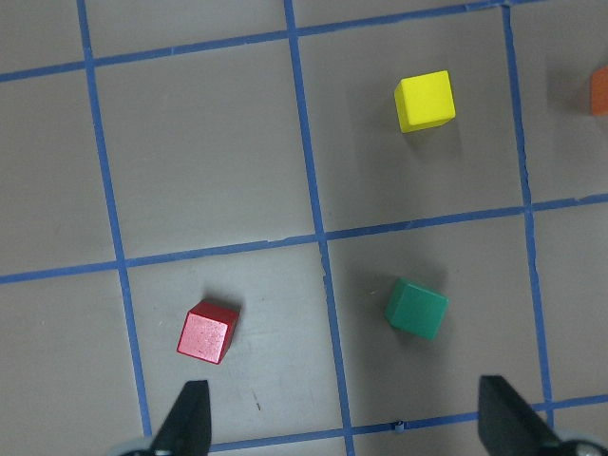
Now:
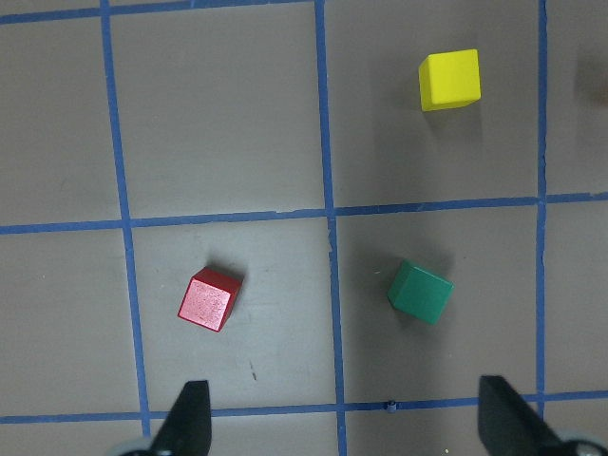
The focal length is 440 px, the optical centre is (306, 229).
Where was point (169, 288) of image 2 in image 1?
[168, 324]
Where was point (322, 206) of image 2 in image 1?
[313, 232]
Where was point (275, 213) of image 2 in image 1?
[266, 242]
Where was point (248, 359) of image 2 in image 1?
[251, 390]
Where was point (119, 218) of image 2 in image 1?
[114, 259]
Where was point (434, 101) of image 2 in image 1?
[412, 122]
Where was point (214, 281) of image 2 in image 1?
[210, 314]
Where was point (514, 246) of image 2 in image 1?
[505, 256]
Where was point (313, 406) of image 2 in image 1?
[319, 433]
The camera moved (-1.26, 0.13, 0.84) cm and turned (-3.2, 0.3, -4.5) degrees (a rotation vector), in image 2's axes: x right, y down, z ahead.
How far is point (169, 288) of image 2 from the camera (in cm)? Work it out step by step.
Match in image 1: (168, 324)
Lens distortion: small
Without the rotation = (168, 324) rotated by (3.2, -0.3, 4.5) degrees = (161, 288)
Disparity in x = 161 - 169 = -8 px, too small to triangulate
Depth ≈ 52.3 cm
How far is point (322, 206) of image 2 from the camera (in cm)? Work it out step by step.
Match in image 1: (313, 232)
Lens distortion: small
Without the rotation = (313, 232) rotated by (3.2, -0.3, 4.5) degrees = (311, 208)
Disparity in x = 311 - 322 = -11 px
Pixels from centre = 311 - 306 = 5 px
Depth = (focal length × move right - pixels from centre × move ahead) / disparity = (440 × (-1.26) - 5 × 0.84) / (-11) = (-554.4 - 4.2) / (-11) = -558.6 / (-11) = 50.8 cm
